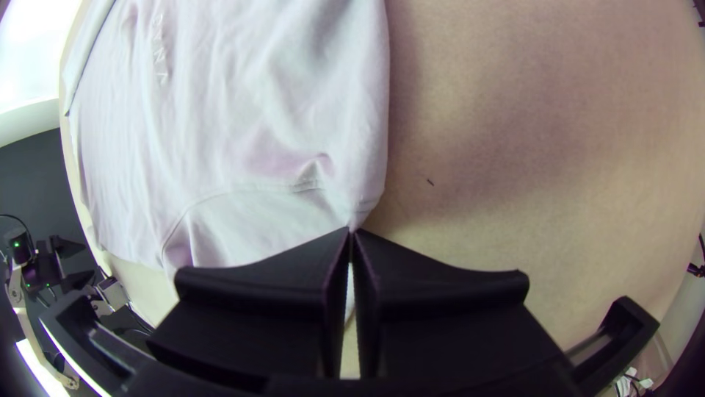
Query: Compute the depth difference, the spot at pixel column 184, row 186 minus the spot at pixel column 194, row 65. Reply in plain English.
Result: How much farther the spot at pixel column 184, row 186 is than the spot at pixel column 194, row 65 from the camera: 2 centimeters.
Query: Estimate depth: the t-shirt @ column 242, row 95. Reply in plain English.
Result: Looking through the camera, the t-shirt @ column 242, row 95 is about 12 centimeters away.
Query: Which has more distance from the camera: the spot at pixel column 276, row 123 or the spot at pixel column 478, row 101? Reply in plain English.
Result: Measured from the camera, the farther of the spot at pixel column 478, row 101 and the spot at pixel column 276, row 123 is the spot at pixel column 276, row 123.
Query: Estimate how far from the lens the spot at pixel column 163, row 166 is. Reply in plain English.
Result: The range from the camera to the spot at pixel column 163, row 166 is 15 centimeters.
